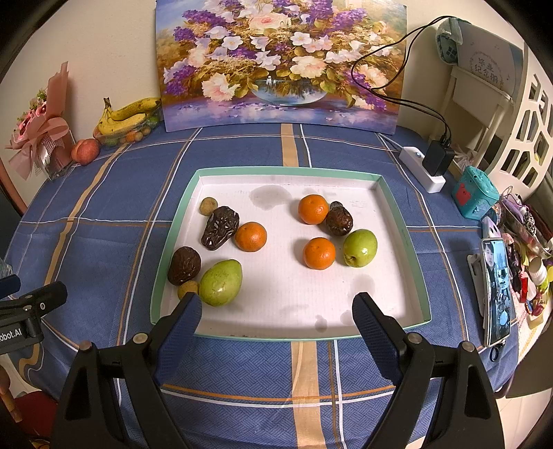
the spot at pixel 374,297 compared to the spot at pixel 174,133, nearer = the spot at pixel 374,297
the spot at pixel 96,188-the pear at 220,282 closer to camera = the pear at 220,282
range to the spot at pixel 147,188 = 320 mm
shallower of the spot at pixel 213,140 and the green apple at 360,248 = the green apple at 360,248
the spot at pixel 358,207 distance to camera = 295 mm
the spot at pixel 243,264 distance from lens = 240 mm
